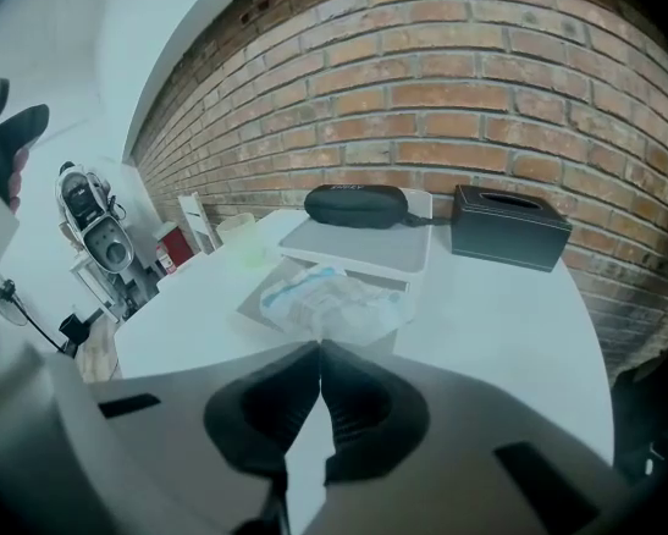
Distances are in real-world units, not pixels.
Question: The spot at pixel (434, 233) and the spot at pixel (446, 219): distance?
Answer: Looks like 2.4 inches.

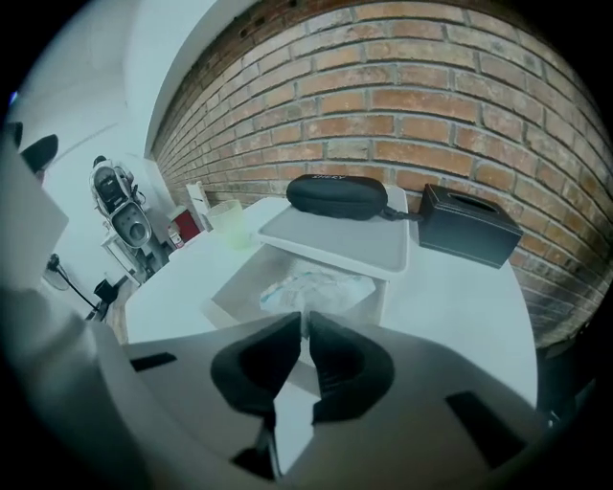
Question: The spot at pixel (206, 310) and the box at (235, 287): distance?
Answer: Looks like 1.7 inches.

